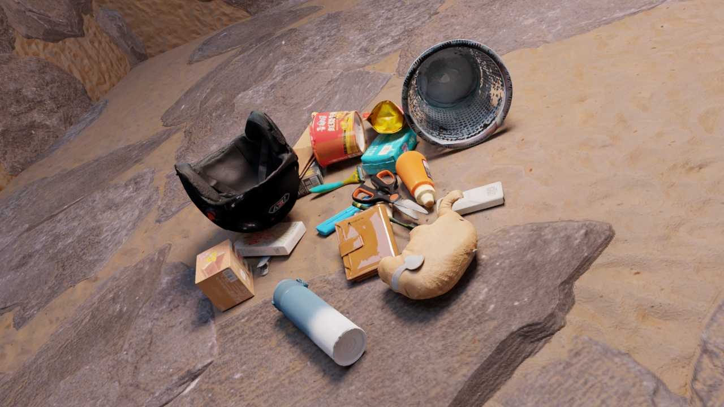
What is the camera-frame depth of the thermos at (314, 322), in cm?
87.2
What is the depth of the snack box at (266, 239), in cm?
113.8
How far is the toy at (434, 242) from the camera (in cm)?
86.7
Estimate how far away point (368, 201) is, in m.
1.09
